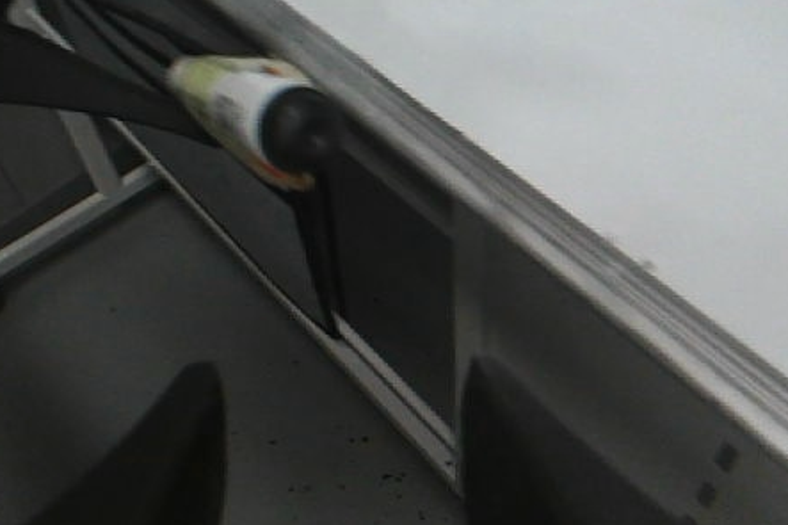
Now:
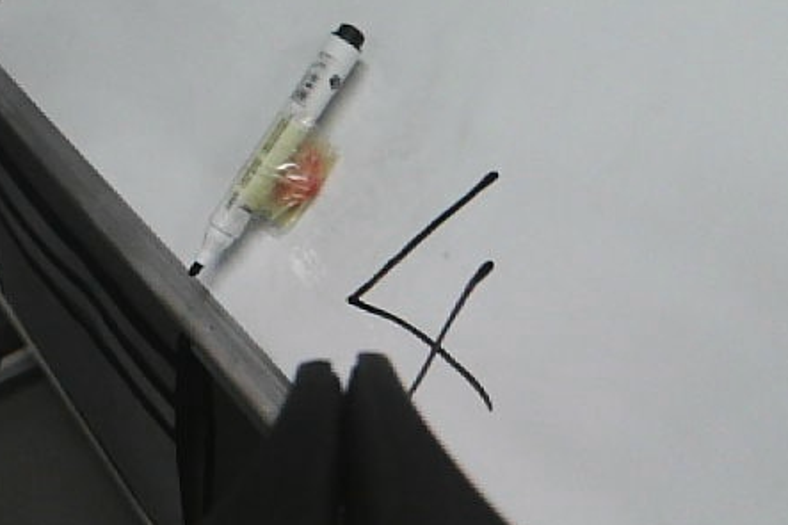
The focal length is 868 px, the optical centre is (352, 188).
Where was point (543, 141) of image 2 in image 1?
out of view
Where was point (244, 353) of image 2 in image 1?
[345, 60]
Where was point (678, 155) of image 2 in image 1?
out of view
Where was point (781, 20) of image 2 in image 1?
out of view
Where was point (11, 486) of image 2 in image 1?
[153, 291]
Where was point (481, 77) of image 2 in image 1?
out of view
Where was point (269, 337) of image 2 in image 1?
[370, 39]
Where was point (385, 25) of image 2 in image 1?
out of view
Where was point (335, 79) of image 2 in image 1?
out of view
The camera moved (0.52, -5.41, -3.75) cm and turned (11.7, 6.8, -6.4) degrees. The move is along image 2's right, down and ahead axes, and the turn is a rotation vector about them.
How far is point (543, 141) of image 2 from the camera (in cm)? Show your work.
Match in image 1: out of view, so can't triangulate
Depth ≈ 34.3 cm
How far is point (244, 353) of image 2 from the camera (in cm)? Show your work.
Match in image 1: (345, 60)
Lens distortion: small
With the camera's turn undone = (345, 60) rotated by (-11.7, -6.8, 6.4) degrees = (246, 232)
Parallax in y = 232 - 353 = -121 px
Pixels from centre = 232 - 188 = 44 px
Depth = (focal length · move down - pixels from centre · move ahead) / parallax = (868 · (-5.41) - 44 · (-3.75)) / (-121) = (-4695.88 - (-165)) / (-121) = -4530.88 / (-121) = 37.4 cm
